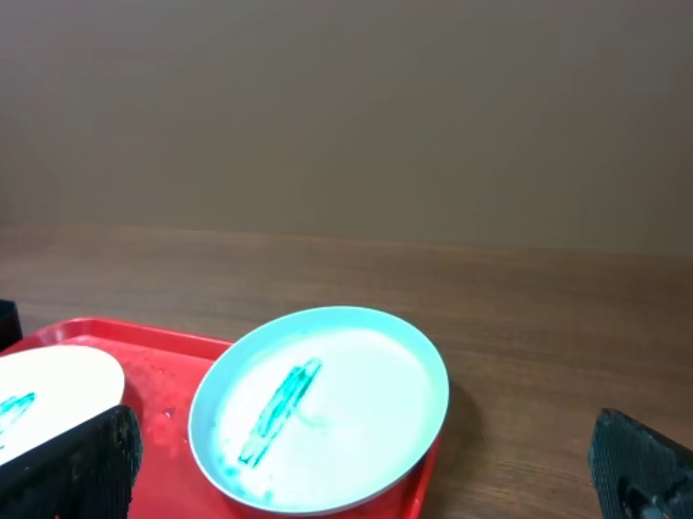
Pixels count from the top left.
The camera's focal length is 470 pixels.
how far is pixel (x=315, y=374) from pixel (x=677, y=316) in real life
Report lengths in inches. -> 13.8
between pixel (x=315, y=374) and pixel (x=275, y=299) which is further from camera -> pixel (x=275, y=299)
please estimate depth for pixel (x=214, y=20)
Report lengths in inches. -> 23.5
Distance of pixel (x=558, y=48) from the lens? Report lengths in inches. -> 19.3
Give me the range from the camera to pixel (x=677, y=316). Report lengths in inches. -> 17.1
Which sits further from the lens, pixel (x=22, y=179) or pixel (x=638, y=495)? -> pixel (x=22, y=179)
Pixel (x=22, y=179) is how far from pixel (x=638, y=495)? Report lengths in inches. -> 38.8
